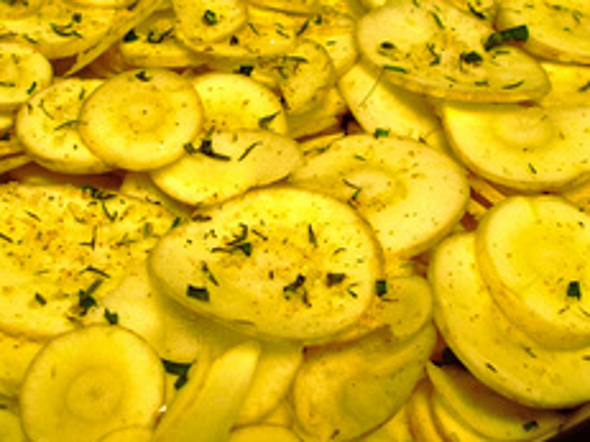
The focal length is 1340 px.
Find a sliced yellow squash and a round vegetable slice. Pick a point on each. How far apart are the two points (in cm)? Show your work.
Sliced yellow squash: at (274, 264), depth ≈ 30.5 cm
Round vegetable slice: at (39, 251), depth ≈ 32.0 cm
Difference across the image ≈ 5.6 cm
Depth difference = 32.0 − 30.5 = 1.5 cm
Straight-line distance = √(difference across the image² + depth difference²) = √(5.6² + 1.5²) = 5.8 cm
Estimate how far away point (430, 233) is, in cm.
31.9
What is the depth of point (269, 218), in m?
0.316
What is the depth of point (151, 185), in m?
0.335
